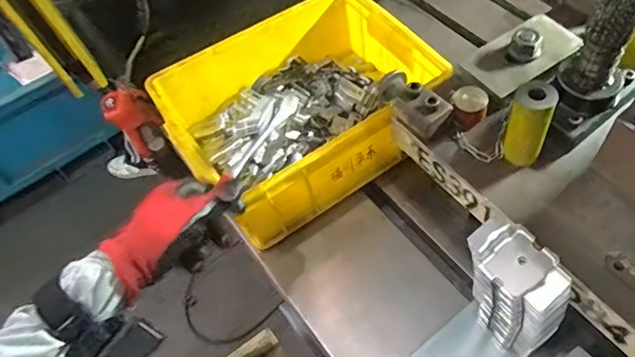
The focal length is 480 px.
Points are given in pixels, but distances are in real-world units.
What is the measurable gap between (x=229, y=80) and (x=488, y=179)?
417 millimetres

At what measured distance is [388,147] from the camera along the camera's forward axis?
0.651 meters

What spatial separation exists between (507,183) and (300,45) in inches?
16.41

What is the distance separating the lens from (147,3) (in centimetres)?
245.1

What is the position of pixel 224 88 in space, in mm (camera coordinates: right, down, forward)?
(-133, -134, 744)

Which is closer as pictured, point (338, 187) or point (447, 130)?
point (447, 130)

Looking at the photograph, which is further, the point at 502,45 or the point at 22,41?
the point at 22,41

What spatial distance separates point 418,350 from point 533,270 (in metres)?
0.203

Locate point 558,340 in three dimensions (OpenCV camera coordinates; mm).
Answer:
(281, 188, 525)

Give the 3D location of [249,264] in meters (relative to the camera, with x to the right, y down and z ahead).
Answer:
(-0.211, 0.279, 1.625)

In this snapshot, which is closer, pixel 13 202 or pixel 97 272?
pixel 97 272

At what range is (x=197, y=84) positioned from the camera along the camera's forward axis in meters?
0.721

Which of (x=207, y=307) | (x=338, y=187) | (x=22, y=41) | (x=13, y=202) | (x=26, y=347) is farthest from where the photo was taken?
(x=13, y=202)

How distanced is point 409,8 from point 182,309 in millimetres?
1164

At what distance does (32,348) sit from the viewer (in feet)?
1.314

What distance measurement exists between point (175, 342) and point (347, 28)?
1214 mm

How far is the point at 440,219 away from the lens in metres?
0.625

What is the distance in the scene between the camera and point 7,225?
85.28 inches

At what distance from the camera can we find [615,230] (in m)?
0.448

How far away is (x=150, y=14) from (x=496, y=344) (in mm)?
2419

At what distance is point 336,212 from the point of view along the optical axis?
67.2 cm

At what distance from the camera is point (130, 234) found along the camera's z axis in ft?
1.468

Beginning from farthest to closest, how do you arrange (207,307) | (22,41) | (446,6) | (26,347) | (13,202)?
(13,202)
(22,41)
(207,307)
(446,6)
(26,347)
